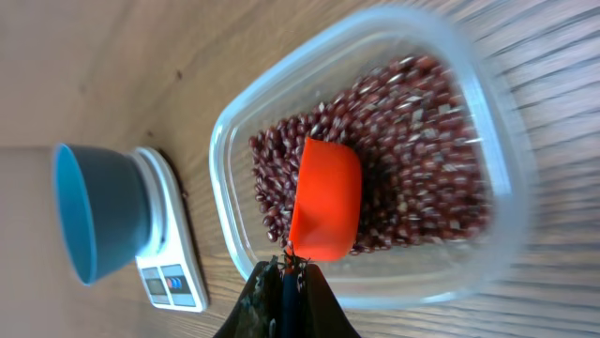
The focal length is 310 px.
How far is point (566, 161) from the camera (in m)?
0.134
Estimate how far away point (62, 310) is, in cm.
93.3
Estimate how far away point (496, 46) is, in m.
0.147
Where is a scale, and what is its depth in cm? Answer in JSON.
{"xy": [165, 258], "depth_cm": 38.3}
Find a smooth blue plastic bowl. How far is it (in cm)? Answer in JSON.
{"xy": [98, 186], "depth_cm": 30.9}
